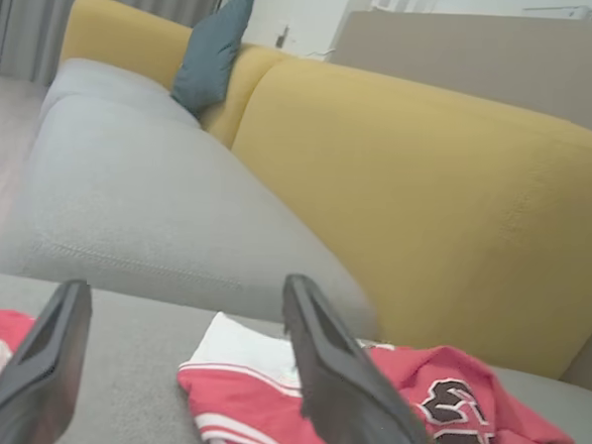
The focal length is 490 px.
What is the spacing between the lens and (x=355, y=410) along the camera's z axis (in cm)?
7.6

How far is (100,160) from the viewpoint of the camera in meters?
0.83

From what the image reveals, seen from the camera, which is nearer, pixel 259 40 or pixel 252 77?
pixel 252 77

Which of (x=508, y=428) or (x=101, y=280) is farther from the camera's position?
(x=101, y=280)

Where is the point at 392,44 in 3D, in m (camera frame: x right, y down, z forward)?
(0.285, -0.541, 1.634)

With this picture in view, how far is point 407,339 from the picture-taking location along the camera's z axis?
80.0 centimetres

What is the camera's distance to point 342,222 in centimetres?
101.3

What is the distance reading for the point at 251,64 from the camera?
5.839 ft

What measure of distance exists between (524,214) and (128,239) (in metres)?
0.53

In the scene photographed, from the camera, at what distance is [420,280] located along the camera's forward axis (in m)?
0.80

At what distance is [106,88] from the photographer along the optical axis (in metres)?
1.71

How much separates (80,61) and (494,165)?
2.21m

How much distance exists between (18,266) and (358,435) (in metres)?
0.59

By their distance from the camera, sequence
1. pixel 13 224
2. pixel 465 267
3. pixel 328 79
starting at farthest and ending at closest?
pixel 328 79 → pixel 465 267 → pixel 13 224

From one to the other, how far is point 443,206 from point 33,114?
2.32m

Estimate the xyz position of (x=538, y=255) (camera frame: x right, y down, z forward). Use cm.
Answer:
(32.4, 4.8, 75.4)

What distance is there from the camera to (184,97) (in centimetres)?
196.8
